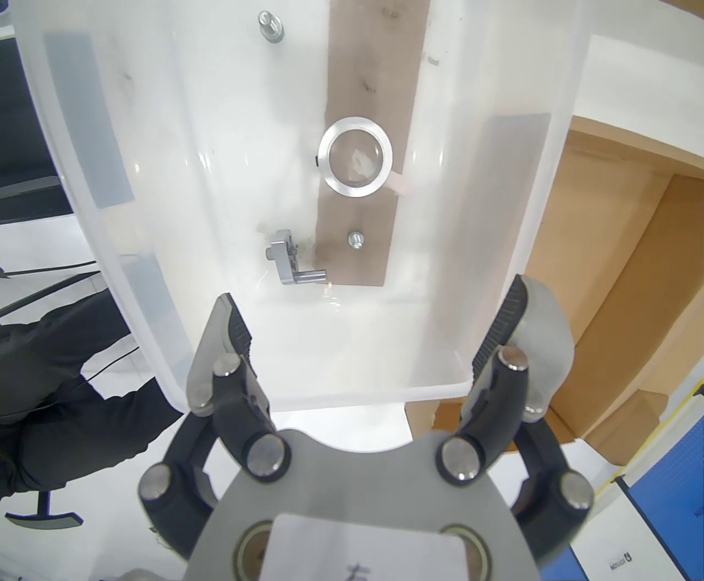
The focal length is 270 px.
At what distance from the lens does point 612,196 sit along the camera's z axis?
0.217 m

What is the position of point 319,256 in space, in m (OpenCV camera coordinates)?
(-0.035, -0.018, 0.215)

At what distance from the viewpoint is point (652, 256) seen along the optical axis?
24.3 centimetres

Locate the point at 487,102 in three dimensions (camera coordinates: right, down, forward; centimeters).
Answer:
(8.4, -12.0, 17.6)

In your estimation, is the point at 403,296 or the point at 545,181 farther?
the point at 403,296

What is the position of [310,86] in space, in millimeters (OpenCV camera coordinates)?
(-33, -119, 158)

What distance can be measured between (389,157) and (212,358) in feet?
0.515

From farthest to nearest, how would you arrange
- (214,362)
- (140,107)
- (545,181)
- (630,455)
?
1. (630,455)
2. (140,107)
3. (545,181)
4. (214,362)

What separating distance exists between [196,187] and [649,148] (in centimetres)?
27.4

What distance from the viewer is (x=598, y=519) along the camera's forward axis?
2.727m

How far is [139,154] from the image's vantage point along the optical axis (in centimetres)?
14.9

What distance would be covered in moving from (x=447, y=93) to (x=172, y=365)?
241 millimetres

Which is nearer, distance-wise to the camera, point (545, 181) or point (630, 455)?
point (545, 181)

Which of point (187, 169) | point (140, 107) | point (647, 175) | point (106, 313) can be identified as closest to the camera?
point (140, 107)

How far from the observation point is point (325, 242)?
0.690 ft

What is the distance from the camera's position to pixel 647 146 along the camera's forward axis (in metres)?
0.133

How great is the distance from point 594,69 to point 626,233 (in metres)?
0.150

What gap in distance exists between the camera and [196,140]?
0.535 ft

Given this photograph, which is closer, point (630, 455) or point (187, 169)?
point (187, 169)

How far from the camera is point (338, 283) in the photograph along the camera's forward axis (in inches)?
9.04

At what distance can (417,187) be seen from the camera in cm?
19.9

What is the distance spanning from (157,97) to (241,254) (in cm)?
11.1

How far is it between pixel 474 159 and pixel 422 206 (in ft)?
0.159
